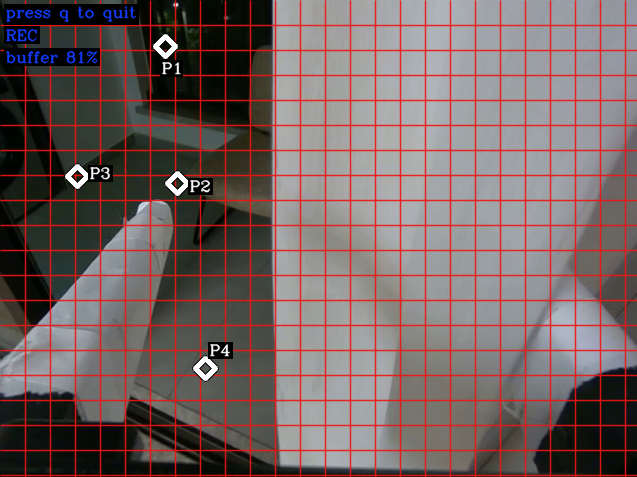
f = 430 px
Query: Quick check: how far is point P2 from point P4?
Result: ~1.24 meters.
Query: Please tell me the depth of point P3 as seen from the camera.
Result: ~2.40 meters.
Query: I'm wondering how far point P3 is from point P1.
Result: ~0.92 meters.
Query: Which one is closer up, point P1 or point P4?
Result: Point P4.
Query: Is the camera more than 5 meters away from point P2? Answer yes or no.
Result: No.
